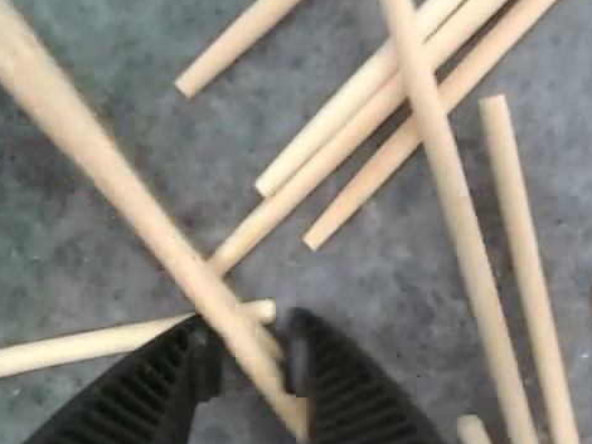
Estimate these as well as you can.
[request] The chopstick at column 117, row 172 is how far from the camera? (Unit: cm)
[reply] Somewhere near 10.6 centimeters.
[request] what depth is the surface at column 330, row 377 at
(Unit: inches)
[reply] It's 4.1 inches away.
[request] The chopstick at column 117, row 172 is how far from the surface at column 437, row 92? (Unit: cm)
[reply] It's about 6.5 centimeters.
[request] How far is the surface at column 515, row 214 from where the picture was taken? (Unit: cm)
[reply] About 12.6 centimeters.
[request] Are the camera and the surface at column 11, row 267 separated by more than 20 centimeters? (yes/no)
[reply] No.
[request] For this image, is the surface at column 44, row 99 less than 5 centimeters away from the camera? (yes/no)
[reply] No.
